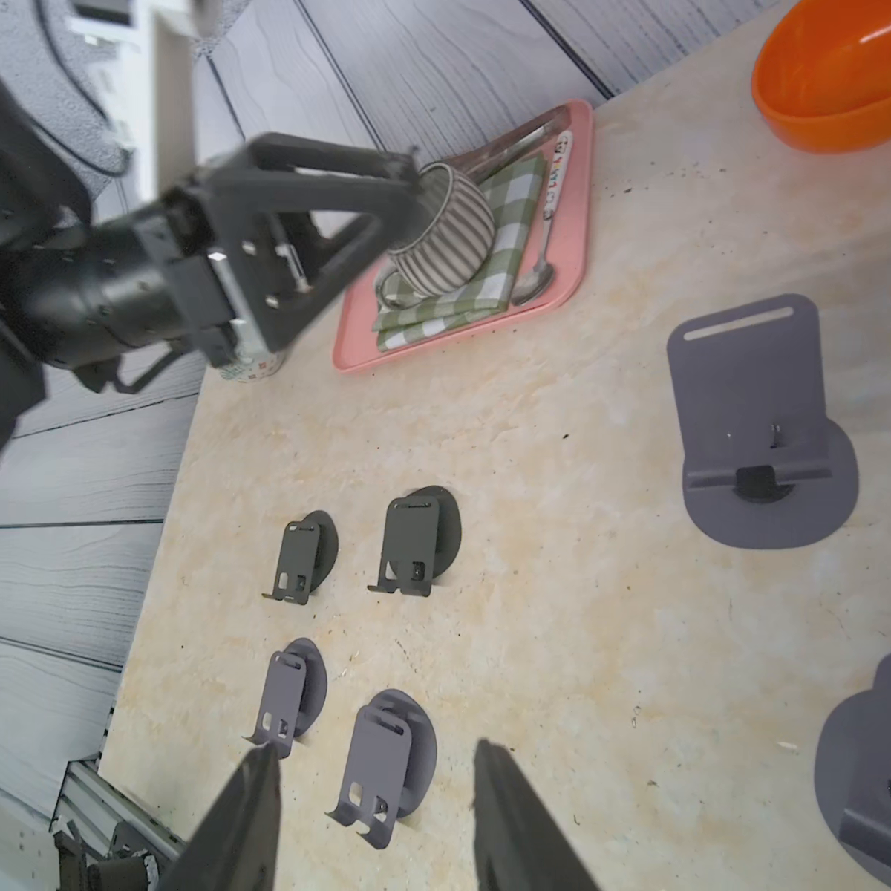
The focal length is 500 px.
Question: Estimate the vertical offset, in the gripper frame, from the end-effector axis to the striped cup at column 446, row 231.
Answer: 0.069 metres up.

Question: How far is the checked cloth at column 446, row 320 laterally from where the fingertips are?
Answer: 0.064 metres to the right.

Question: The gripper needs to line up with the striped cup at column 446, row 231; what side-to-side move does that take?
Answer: 0.056 metres to the right.

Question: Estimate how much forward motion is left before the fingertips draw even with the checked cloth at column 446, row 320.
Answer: 0.445 metres.

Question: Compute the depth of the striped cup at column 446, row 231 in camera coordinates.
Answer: 0.439 metres.

